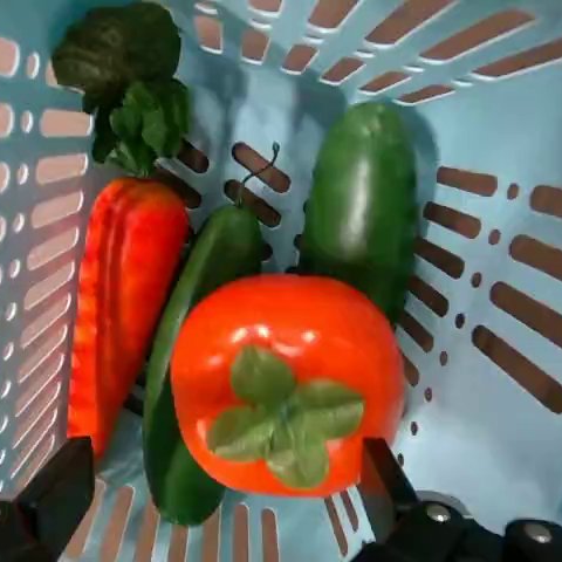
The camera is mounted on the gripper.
For alignment with the tomato seen at (354, 340), is a rightward move of the end effector required? -> yes
How much further along its pointing direction must the tool tip go to reach the level of the tomato seen at (354, 340)? In meters, please. -> Roughly 0.006 m ahead of the tips.
Teleop check — nudging the hand 0.071 m forward, would it still be short of the slender green vegetable seen at (186, 470)? -> no
How much left-right adjustment before the fingers are lined up with the slender green vegetable seen at (186, 470)? In meters, please. -> Approximately 0.023 m left.
What's the image-vertical offset of the tomato seen at (354, 340) from the gripper's line in the wrist camera? In meters, please. -> Move 0.034 m up.
Tool frame: the slender green vegetable seen at (186, 470)'s up/down offset from the tool axis? In meters, please. -> Just 0.035 m down.
